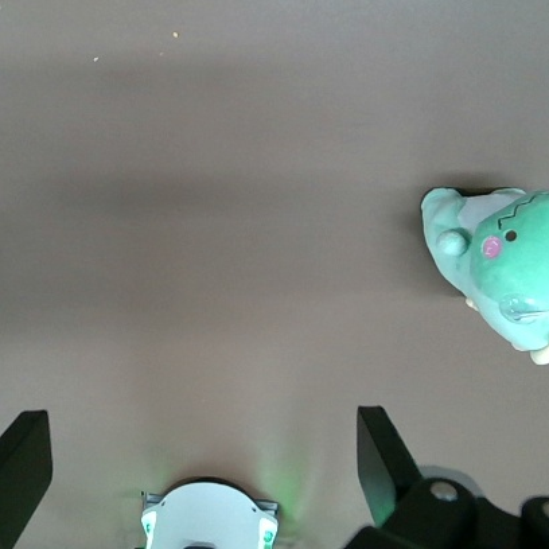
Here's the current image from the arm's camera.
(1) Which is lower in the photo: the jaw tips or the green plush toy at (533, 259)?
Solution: the jaw tips
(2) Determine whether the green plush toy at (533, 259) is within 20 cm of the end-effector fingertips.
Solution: no
